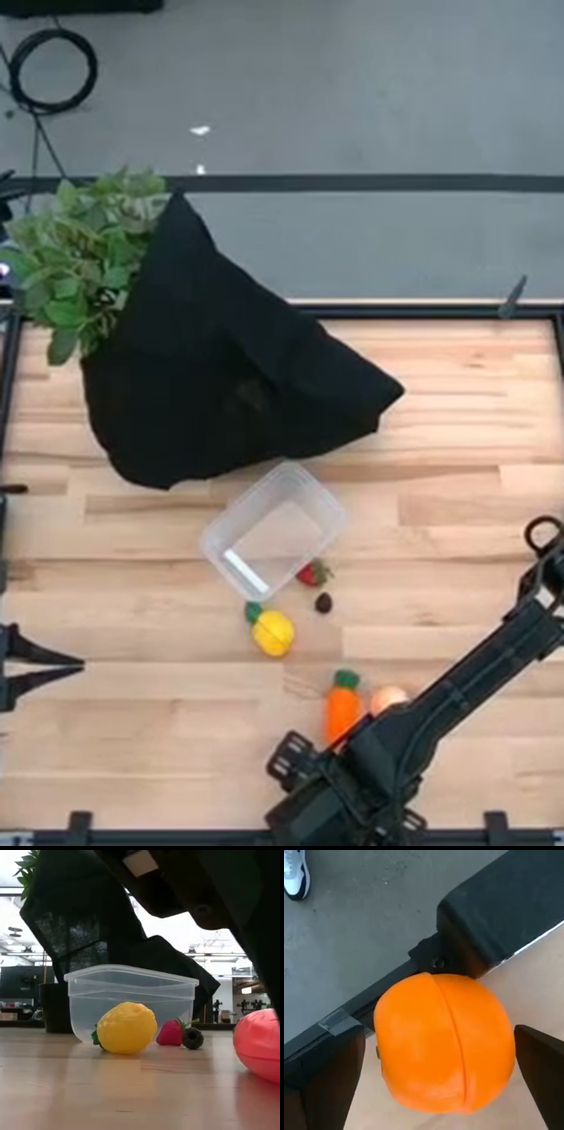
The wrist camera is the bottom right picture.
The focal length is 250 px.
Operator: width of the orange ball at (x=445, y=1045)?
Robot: 4.7 cm
